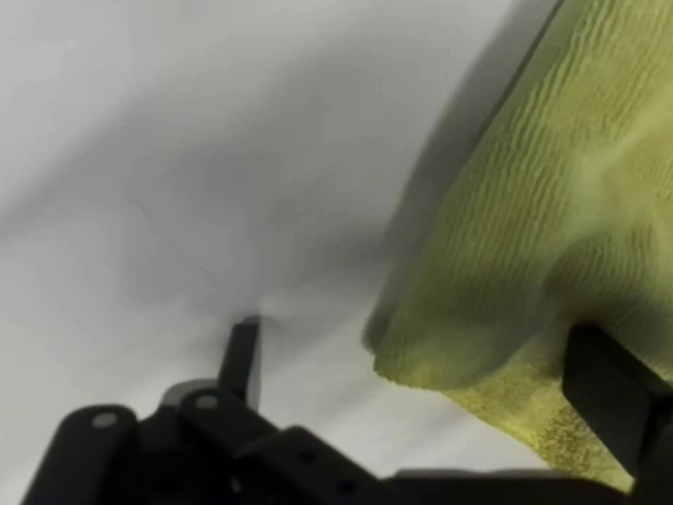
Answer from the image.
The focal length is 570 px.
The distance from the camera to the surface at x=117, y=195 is 0.150 m.
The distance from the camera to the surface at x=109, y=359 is 0.162 m.
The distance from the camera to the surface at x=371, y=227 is 0.158 m.
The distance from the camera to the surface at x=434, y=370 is 0.154 m.
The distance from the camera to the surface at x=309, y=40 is 0.144 m.
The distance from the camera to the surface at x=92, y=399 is 0.164 m.
